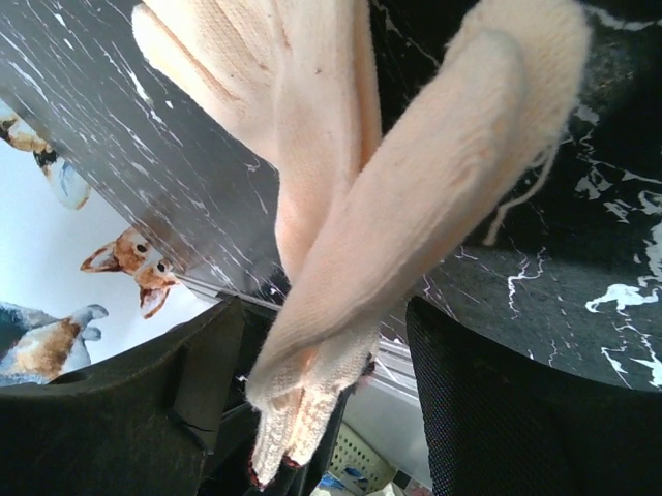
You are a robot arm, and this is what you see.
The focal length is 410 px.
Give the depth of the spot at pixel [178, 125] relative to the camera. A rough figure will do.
0.23 meters
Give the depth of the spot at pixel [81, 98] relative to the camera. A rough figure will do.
0.31 meters
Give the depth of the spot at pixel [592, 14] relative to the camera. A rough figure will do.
0.07 meters
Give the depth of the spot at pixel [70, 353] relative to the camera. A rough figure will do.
0.65 meters
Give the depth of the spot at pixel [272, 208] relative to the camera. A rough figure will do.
0.24 meters
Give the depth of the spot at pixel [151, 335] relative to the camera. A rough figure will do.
0.73 meters
